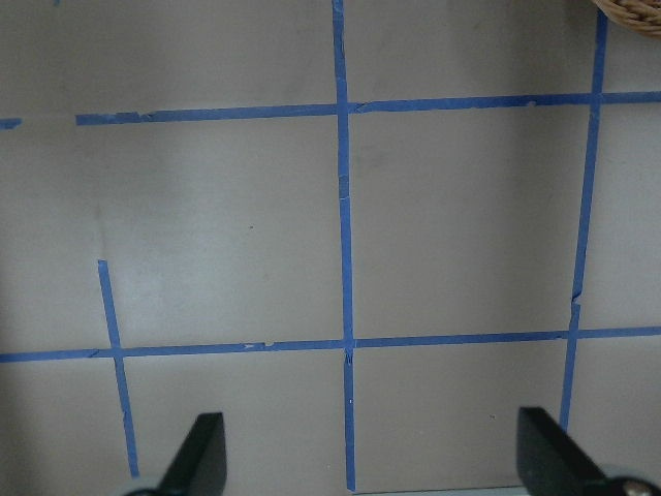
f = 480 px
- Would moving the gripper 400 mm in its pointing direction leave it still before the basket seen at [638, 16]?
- No
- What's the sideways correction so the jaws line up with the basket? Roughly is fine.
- Right by 217 mm
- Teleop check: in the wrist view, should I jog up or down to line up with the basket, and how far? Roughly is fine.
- Up by 209 mm
